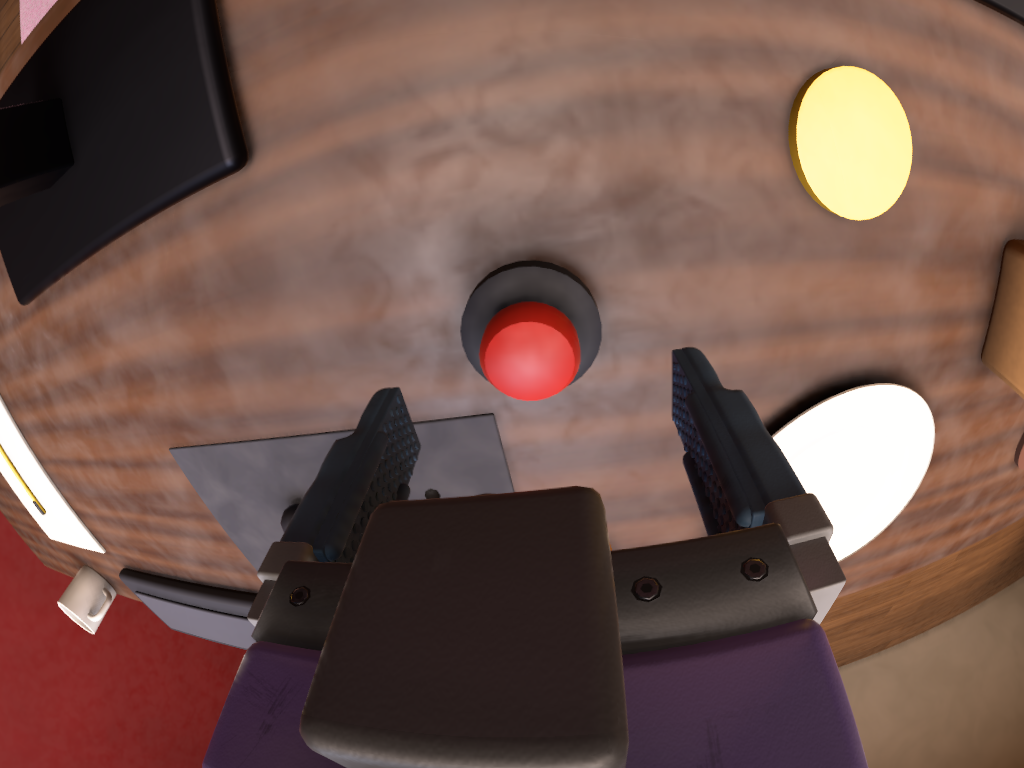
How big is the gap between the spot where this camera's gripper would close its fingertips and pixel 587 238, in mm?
90

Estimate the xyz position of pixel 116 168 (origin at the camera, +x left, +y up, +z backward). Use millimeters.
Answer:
(225, 123, -164)

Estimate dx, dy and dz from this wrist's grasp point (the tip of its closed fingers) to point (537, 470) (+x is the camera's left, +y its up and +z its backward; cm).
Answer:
(-0.7, -4.8, -11.8)

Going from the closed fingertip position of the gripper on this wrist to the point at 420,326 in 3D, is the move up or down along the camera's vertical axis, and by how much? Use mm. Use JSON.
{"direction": "up", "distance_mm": 36}

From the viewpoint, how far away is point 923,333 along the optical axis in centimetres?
20.6

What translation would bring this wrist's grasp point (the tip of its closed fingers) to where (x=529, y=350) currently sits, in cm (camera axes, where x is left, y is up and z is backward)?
(0.2, 2.0, -2.5)

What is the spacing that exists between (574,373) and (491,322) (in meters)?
0.04

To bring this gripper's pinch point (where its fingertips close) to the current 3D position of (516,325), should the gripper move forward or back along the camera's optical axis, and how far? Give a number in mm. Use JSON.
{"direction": "forward", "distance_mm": 23}

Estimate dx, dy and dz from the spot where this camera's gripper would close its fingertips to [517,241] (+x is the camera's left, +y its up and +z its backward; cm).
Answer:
(0.7, 7.3, -4.6)

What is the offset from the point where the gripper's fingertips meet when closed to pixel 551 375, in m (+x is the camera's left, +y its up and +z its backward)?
(-0.007, 0.010, -0.031)

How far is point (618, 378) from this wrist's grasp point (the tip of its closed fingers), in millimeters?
95

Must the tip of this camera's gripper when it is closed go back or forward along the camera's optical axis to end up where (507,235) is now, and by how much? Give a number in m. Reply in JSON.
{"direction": "forward", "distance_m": 0.045}

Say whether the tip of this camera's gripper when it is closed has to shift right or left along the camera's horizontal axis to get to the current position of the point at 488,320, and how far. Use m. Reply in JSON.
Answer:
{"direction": "left", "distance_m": 0.020}

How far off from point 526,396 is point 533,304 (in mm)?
40

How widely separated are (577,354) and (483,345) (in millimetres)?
40

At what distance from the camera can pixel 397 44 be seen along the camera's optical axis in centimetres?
15.6

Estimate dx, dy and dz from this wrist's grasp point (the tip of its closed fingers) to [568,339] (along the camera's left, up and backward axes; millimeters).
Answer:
(-14, 24, -26)

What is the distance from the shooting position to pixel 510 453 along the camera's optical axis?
0.27 meters

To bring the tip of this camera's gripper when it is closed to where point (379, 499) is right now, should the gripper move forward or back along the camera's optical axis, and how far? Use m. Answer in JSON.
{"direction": "back", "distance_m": 0.031}

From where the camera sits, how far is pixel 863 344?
215mm
